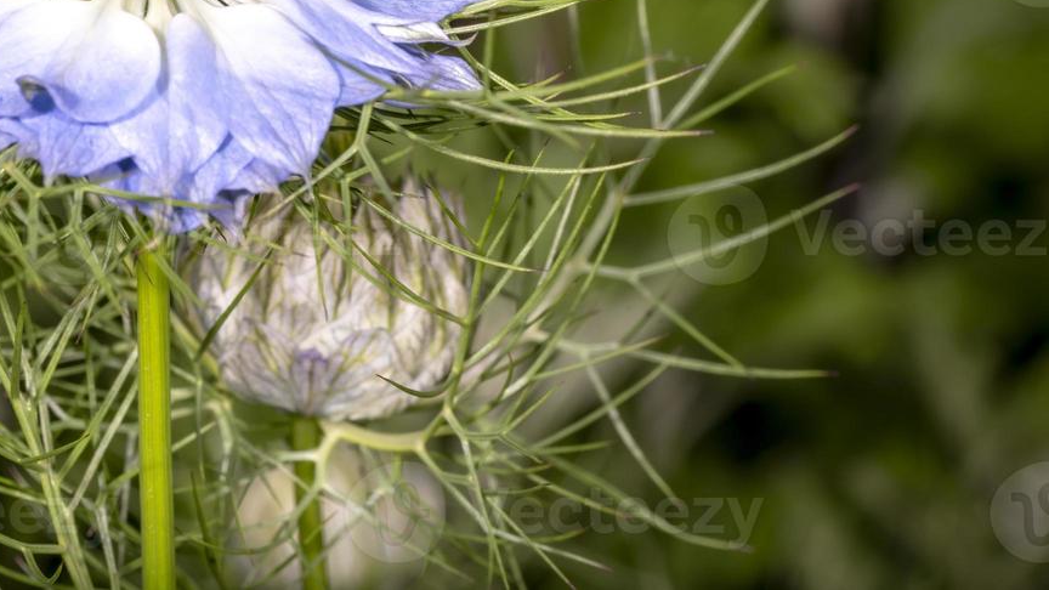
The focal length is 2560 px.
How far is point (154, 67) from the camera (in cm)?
15.1
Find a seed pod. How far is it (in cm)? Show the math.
Pixel: (335, 308)
Edges: (200, 323), (464, 290)
Span in pixels = √((464 - 200)² + (323 - 290)²) = 266 px
Real span ≈ 1.8 cm
Depth = focal length × real span / span in pixels = 2560 × 1.8 / 266 = 17.3 cm
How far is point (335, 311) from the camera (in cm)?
16.8
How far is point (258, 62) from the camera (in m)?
0.151
